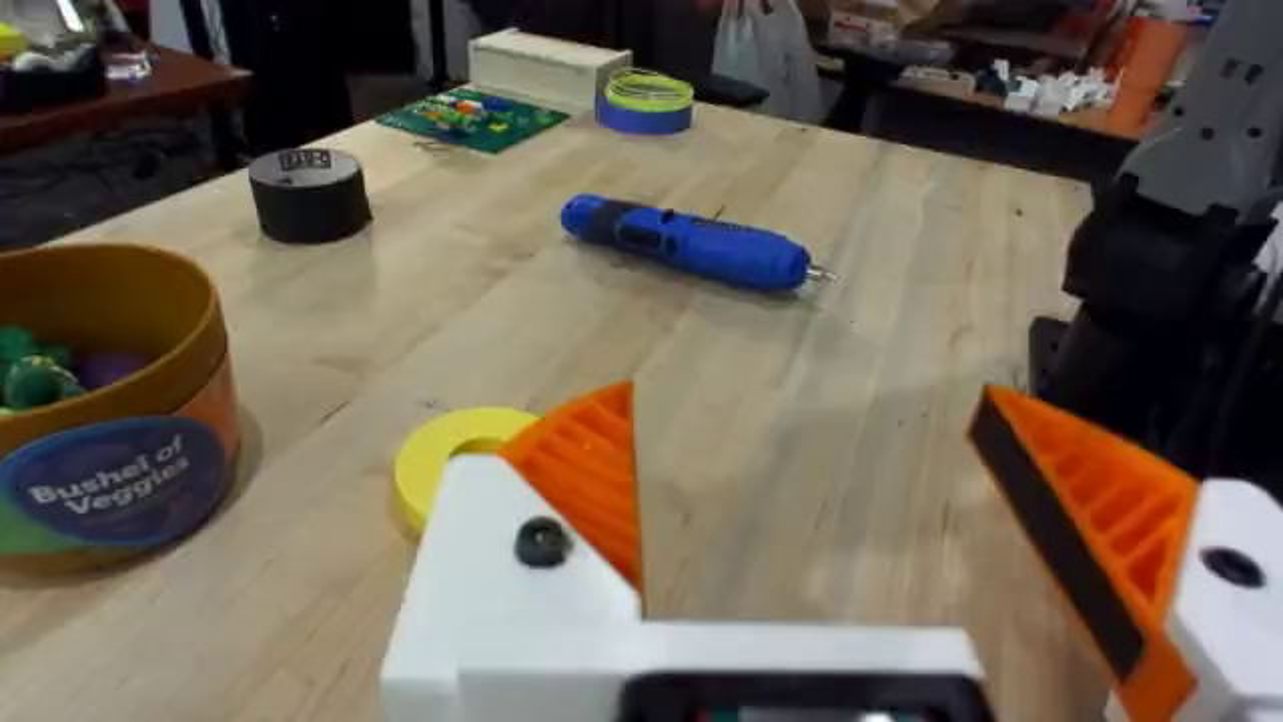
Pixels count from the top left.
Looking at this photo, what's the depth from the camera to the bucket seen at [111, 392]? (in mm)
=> approximately 272 mm
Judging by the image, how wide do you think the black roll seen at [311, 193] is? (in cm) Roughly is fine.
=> approximately 8 cm
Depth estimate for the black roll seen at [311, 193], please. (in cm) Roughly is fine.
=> approximately 56 cm
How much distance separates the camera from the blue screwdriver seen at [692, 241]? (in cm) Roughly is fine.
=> approximately 56 cm
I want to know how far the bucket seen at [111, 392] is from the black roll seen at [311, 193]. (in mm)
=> approximately 326 mm
